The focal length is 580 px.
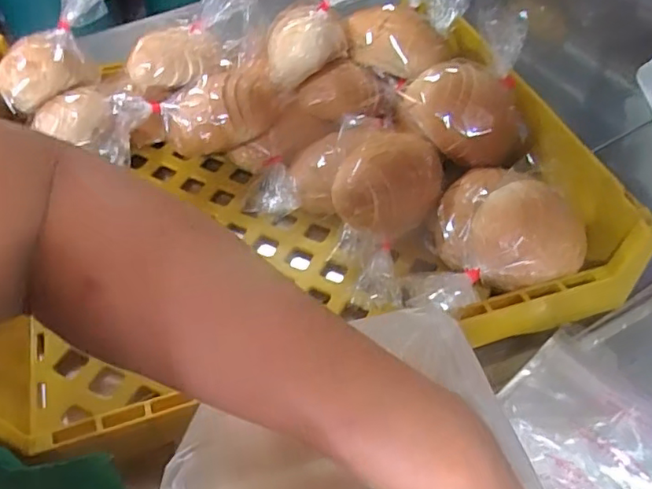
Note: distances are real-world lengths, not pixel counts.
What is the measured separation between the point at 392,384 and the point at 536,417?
0.956 ft

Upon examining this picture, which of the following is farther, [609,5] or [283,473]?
[609,5]

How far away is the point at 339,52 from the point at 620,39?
665 millimetres

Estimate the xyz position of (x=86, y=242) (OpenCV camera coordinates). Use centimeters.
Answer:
(-9.2, -0.1, 22.0)

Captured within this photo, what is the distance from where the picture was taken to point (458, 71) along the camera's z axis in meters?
0.569

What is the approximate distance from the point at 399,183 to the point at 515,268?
0.444 ft

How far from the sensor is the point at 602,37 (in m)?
1.014

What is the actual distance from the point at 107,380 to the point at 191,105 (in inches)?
11.27

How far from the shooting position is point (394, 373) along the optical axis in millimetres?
233

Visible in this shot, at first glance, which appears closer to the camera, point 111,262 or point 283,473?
point 111,262

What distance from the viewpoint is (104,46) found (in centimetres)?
86.7

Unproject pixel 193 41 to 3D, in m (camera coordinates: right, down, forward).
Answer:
(-0.142, -0.217, 0.614)

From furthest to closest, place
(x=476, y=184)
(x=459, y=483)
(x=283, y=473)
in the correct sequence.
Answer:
(x=476, y=184)
(x=283, y=473)
(x=459, y=483)

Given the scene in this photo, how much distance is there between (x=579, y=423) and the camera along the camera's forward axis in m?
0.452

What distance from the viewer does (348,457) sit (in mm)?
216

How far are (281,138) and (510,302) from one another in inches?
12.04

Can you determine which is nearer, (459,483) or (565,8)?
(459,483)

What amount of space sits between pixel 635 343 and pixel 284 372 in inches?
16.85

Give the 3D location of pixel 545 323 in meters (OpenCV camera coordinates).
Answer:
(0.197, 0.071, 0.518)

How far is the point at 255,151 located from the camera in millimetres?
635

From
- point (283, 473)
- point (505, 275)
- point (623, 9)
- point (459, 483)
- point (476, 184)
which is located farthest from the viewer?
point (623, 9)

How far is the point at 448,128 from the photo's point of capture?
57.8 cm

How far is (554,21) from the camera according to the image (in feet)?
3.318
